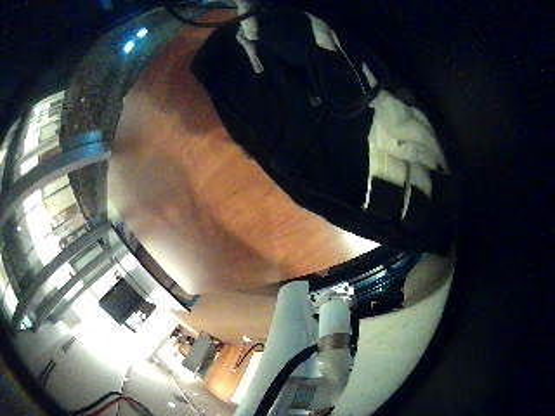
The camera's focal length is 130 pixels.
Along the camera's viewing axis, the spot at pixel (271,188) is 7.4 inches out.
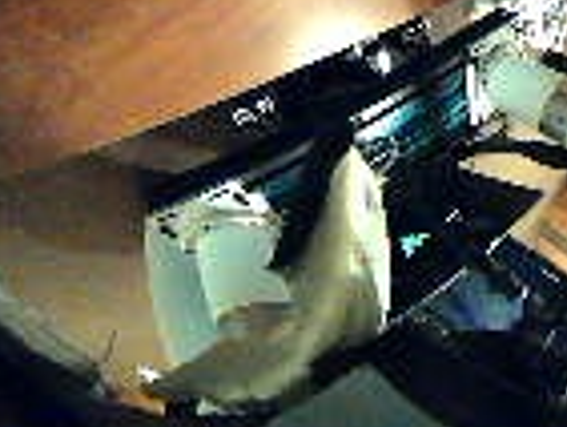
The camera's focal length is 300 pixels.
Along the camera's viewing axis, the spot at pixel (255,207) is 16.3 inches out.
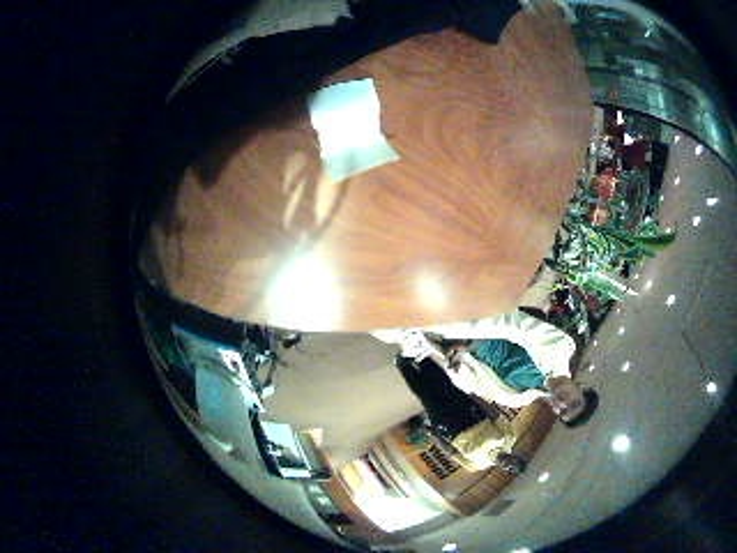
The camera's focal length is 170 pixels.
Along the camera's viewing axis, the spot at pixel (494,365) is 24.8 inches out.
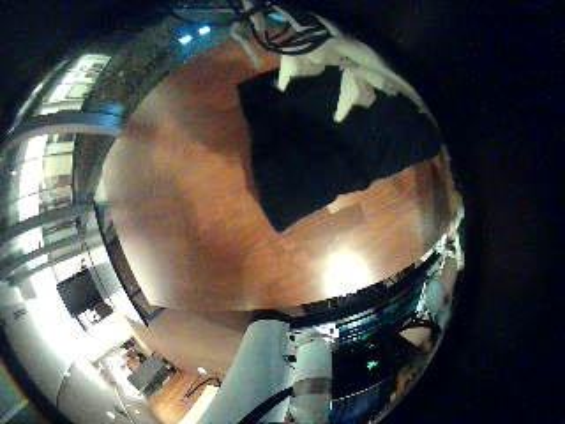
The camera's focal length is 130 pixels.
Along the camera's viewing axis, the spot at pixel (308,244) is 6.9 inches out.
